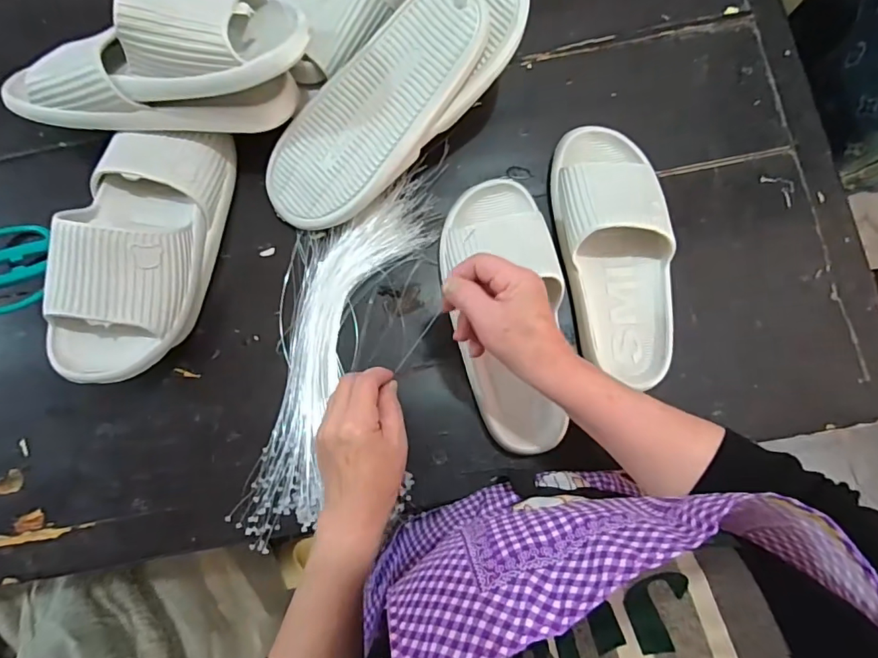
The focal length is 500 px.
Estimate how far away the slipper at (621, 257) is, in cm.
48.0
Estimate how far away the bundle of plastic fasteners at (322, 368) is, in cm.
48.1
